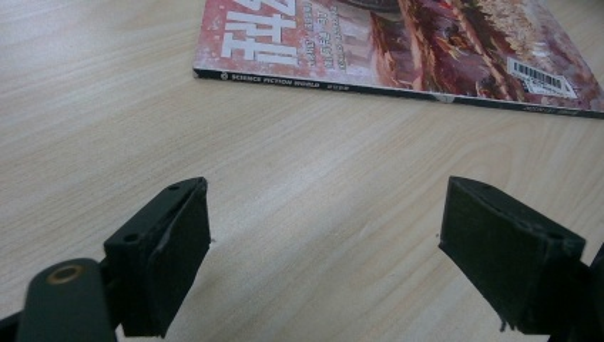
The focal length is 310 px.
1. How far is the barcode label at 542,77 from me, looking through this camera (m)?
0.199 m
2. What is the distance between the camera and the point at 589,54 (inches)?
9.2 in
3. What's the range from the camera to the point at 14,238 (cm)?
10.9 cm
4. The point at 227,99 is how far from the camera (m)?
0.155 m
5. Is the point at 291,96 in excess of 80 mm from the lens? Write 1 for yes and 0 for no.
1
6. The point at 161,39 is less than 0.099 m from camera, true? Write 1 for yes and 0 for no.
0
